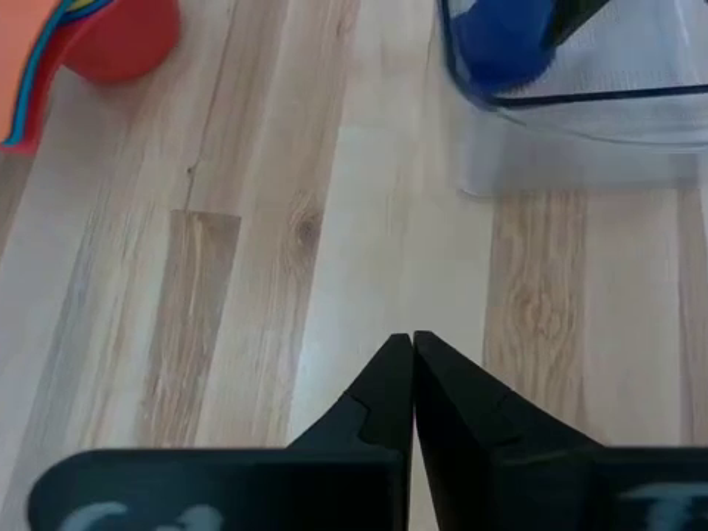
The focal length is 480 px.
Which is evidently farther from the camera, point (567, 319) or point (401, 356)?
point (567, 319)

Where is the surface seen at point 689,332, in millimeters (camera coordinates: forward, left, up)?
(219, -158, -32)

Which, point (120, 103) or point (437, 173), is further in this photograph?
point (120, 103)

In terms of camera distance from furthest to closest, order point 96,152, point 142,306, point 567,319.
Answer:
1. point 96,152
2. point 142,306
3. point 567,319

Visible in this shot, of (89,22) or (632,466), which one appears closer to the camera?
(632,466)

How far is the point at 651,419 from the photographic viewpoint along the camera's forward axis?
21.1 cm

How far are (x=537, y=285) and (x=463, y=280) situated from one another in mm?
36

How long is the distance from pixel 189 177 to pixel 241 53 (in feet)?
0.273

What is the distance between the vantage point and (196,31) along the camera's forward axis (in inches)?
11.58

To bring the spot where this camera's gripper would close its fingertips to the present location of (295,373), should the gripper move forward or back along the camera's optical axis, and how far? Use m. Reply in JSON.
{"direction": "forward", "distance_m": 0.124}

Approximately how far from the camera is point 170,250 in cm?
25.8

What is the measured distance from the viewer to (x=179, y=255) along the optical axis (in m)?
0.256

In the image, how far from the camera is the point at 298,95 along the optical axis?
0.902ft

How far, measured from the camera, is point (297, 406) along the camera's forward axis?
22.9 cm

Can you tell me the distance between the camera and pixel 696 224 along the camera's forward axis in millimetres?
232

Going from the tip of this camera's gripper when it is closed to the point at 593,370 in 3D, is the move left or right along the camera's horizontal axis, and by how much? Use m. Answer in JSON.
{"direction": "right", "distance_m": 0.099}

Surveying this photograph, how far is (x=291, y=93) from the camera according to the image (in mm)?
276

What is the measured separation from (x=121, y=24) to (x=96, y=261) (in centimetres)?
12.6

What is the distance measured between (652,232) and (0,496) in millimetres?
345

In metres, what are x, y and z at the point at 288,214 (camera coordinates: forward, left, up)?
(0.256, 0.035, 0.027)

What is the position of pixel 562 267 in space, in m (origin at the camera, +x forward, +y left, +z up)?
(0.234, -0.103, -0.001)

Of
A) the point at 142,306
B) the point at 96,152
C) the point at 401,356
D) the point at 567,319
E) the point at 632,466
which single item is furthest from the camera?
the point at 96,152

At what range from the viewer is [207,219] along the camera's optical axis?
0.260 meters

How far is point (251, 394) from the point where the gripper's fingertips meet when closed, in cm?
14.5

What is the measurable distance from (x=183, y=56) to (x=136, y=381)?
0.191 meters

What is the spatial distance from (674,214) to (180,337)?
257mm

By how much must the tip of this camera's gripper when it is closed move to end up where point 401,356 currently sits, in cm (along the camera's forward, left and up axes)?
(-1.9, 0.4, 0.3)
